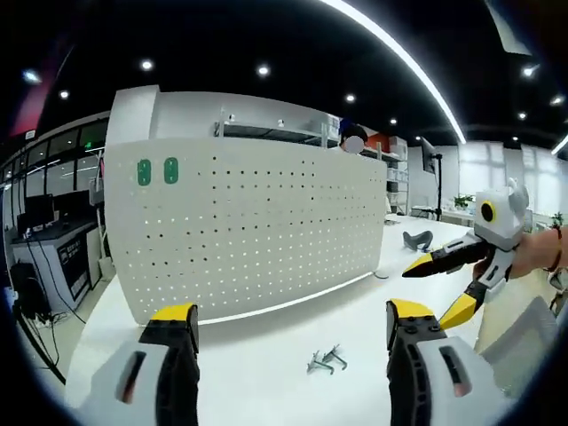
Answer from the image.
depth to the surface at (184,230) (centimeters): 29.0
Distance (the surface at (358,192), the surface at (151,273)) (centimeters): 51.4
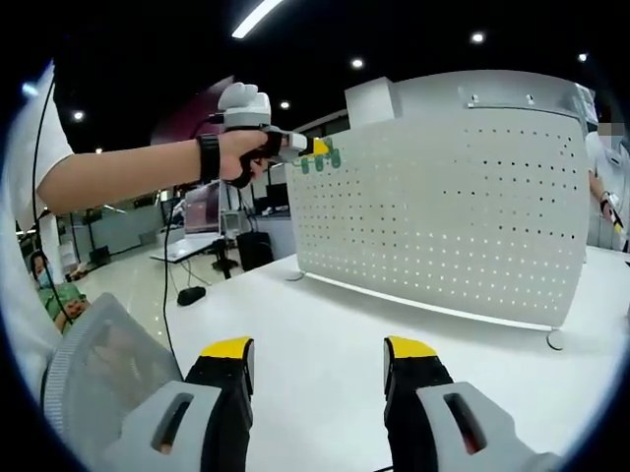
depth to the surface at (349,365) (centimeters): 26.7
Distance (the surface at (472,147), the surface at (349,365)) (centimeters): 38.7
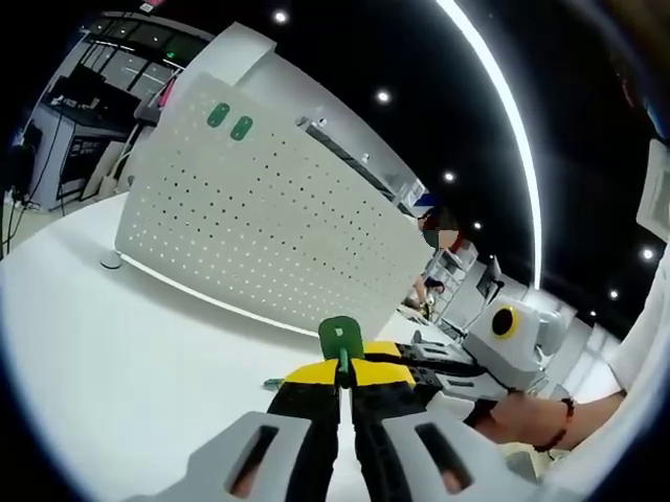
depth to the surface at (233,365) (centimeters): 28.2
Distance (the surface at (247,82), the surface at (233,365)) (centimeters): 298.4
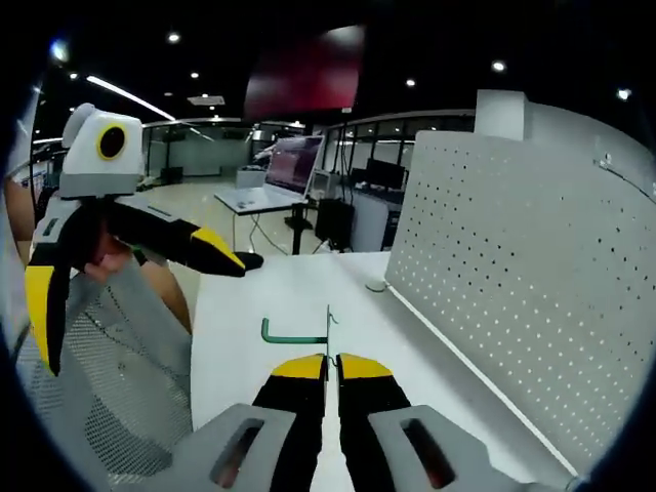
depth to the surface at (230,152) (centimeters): 481.8
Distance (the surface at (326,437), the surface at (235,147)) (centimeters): 605.9
